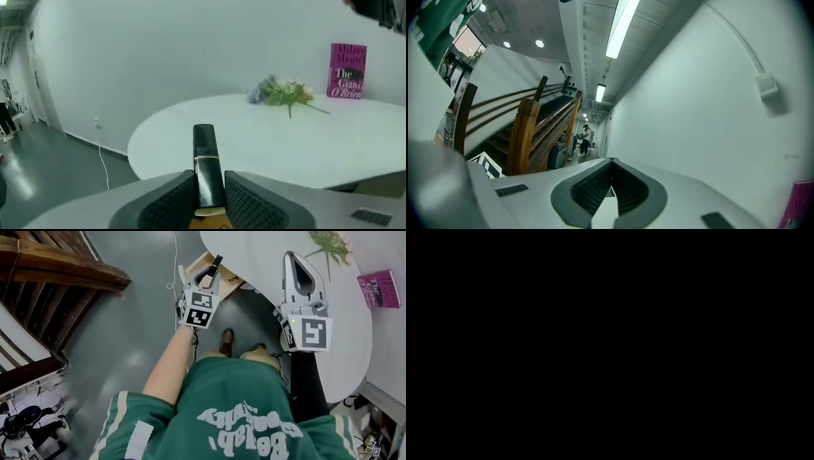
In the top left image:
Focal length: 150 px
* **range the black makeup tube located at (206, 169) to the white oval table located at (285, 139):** 29.0 centimeters
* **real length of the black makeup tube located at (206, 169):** 7.2 centimeters
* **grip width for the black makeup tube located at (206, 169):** 2.0 centimeters
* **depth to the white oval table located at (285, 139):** 32.4 centimeters
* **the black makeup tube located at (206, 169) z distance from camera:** 11.1 centimeters
